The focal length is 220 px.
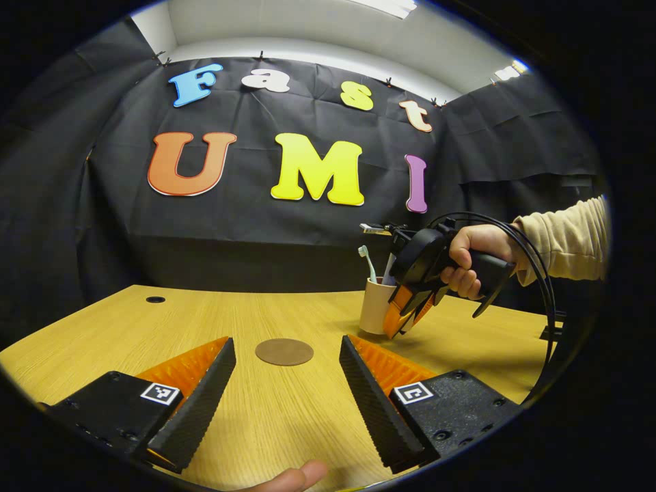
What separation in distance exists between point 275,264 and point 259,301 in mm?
154

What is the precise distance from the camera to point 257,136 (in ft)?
2.102

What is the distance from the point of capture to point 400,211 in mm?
862

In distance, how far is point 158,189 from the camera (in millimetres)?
494

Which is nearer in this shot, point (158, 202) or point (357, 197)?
point (158, 202)

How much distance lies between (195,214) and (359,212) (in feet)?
1.832

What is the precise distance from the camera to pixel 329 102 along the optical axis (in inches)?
30.44

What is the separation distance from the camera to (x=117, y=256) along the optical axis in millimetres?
431

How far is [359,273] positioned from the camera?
31.39 inches

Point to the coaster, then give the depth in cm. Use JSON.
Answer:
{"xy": [283, 352], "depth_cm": 29.0}

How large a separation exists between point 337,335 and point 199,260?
456 mm

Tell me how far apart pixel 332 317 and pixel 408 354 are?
0.217 metres

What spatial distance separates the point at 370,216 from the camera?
818mm

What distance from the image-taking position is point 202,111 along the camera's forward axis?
55.0 centimetres

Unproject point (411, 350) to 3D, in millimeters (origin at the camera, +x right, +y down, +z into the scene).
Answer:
(155, 202, 323)

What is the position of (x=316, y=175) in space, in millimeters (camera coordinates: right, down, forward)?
(-32, -279, 726)

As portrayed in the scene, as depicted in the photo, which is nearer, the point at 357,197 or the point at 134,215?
the point at 134,215

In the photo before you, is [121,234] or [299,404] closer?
[299,404]
